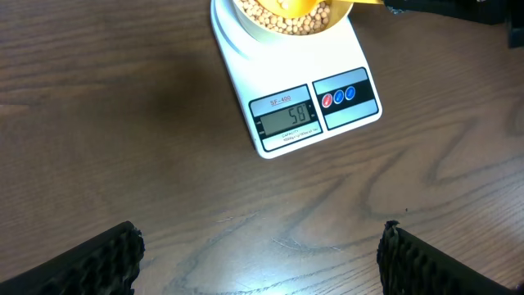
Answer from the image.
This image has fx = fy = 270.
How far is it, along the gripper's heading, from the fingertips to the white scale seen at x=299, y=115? Approx. 0.198 meters.
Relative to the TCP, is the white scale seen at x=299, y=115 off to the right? yes
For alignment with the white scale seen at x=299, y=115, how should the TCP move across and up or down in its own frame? 0.037 meters right and 0.021 meters down.
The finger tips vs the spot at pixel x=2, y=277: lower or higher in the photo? Higher.
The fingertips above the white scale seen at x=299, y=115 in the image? No.
